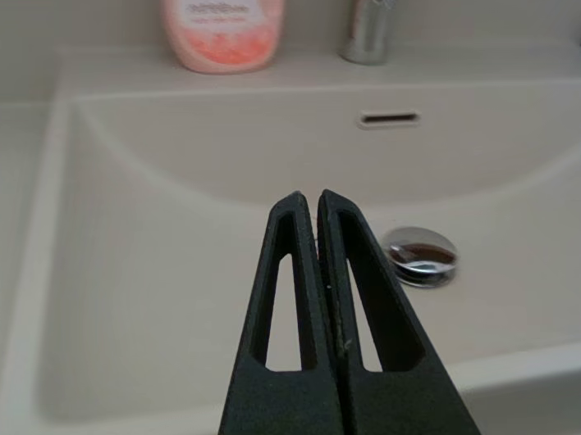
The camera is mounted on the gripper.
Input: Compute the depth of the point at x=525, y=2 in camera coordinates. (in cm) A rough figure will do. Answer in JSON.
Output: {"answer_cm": 62}
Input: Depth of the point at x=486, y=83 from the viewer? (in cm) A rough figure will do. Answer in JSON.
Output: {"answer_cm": 54}
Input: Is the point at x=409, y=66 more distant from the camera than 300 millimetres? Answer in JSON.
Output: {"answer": true}
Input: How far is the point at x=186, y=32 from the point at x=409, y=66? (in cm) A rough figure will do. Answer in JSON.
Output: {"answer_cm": 23}
